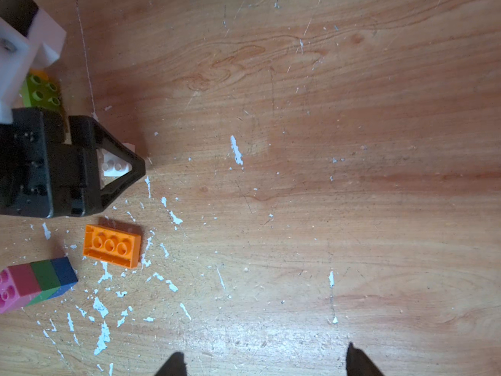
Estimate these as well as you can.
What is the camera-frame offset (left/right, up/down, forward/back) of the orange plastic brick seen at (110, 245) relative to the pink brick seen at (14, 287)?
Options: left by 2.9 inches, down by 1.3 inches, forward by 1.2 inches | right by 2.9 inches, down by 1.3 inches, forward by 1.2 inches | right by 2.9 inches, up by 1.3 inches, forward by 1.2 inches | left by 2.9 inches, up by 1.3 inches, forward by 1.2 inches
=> right by 2.9 inches, up by 1.3 inches, forward by 1.2 inches
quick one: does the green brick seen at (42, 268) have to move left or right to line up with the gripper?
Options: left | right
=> right
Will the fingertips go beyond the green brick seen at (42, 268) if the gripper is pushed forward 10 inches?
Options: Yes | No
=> Yes
